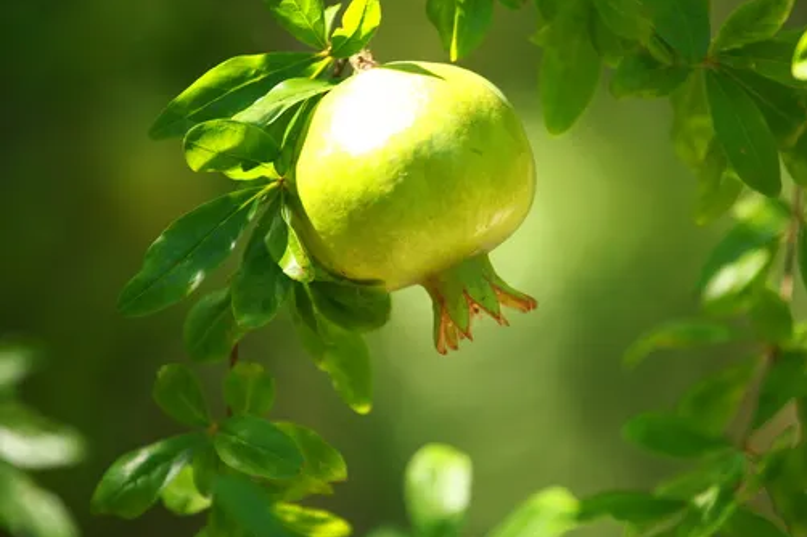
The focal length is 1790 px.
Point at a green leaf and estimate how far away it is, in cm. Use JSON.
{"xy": [232, 89], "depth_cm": 51.2}
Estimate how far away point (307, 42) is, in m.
0.518
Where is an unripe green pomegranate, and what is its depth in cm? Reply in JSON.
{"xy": [418, 188], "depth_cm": 48.6}
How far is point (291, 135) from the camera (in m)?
0.513
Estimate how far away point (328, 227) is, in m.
0.493
